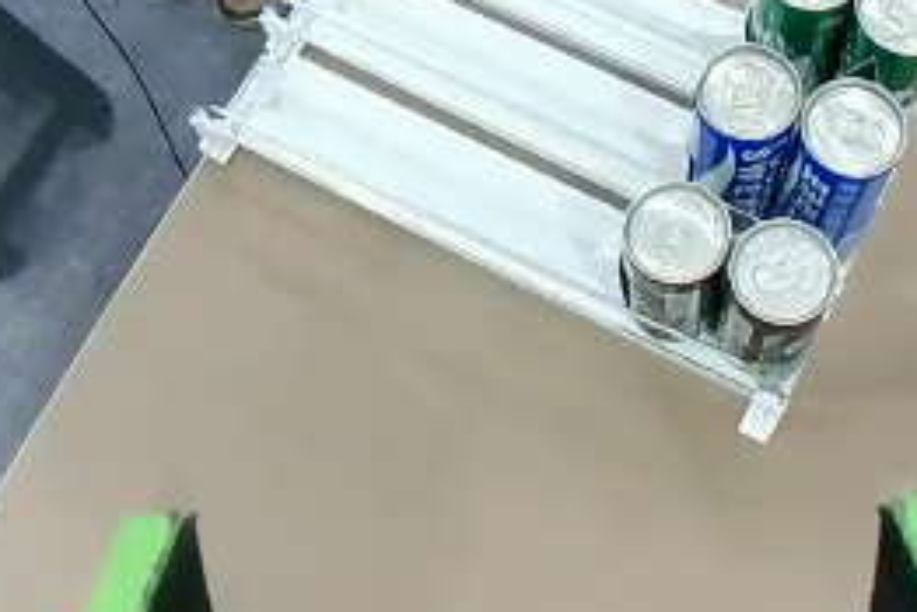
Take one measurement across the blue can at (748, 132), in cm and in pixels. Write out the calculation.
Real span ≈ 4.7 cm
Opposite edges: (694, 125), (791, 139)
Span in pixels = √((791 - 694)² + (139 - 125)²) = 98 px
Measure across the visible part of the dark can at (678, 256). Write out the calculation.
Real span ≈ 4.8 cm
Opposite edges: (623, 244), (722, 267)
Span in pixels = √((722 - 623)² + (267 - 244)²) = 102 px
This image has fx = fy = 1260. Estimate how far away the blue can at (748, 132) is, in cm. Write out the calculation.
Depth = focal length · real span / span in pixels = 1260 · 4.7 / 98 = 60.4 cm
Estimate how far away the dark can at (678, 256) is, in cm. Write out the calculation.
Depth = focal length · real span / span in pixels = 1260 · 4.8 / 102 = 59.3 cm
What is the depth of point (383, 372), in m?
0.70
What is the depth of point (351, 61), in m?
0.77
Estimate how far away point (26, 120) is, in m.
1.69
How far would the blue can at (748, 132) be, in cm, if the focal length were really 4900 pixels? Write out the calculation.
Depth = focal length · real span / span in pixels = 4900 · 4.7 / 98 = 235.0 cm
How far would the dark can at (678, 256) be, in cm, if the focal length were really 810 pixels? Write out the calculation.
Depth = focal length · real span / span in pixels = 810 · 4.8 / 102 = 38.1 cm
